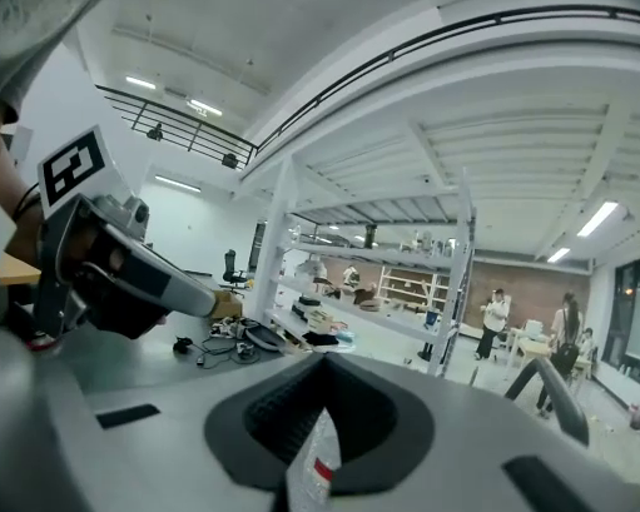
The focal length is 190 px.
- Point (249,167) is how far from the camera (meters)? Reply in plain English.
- Point (249,167) sits 3.66 meters from the camera.
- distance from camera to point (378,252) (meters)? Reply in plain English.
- The range from the camera to point (378,252) is 1.21 meters.
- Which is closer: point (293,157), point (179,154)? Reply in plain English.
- Measured from the camera, the closer of point (293,157) and point (179,154) is point (293,157).
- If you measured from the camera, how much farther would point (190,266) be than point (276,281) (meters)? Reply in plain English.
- Depth-wise, point (190,266) exceeds point (276,281) by 2.72 meters.
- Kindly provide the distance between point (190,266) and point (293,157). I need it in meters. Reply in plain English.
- The estimated distance from point (293,157) to point (190,266) is 4.56 meters.
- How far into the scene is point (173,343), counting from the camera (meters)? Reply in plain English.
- From the viewpoint of this photo, point (173,343) is 1.41 meters away.
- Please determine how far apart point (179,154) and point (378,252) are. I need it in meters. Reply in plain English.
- The segment joining point (179,154) and point (378,252) has a length of 4.71 meters.
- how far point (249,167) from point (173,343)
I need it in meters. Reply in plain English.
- The estimated distance from point (173,343) to point (249,167) is 3.49 meters.
